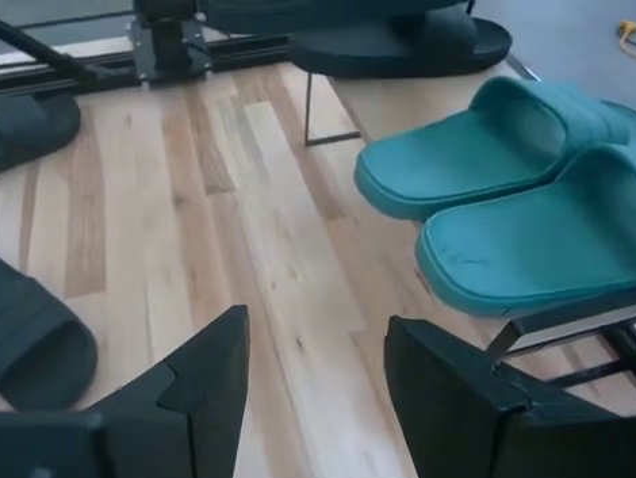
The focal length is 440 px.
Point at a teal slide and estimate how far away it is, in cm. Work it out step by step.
Position in the image: (497, 149)
Endpoints: (357, 187), (602, 101)
Apparent size = √((602 - 357)² + (187 - 101)²) = 260 px
Actual size ≈ 20.7 cm
Depth = focal length · actual size / apparent size = 440 · 20.7 / 260 = 35.0 cm
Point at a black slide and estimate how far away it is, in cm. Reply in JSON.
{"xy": [19, 336], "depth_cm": 39.5}
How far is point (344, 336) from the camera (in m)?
0.45
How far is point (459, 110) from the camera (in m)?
0.44
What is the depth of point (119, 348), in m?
0.45
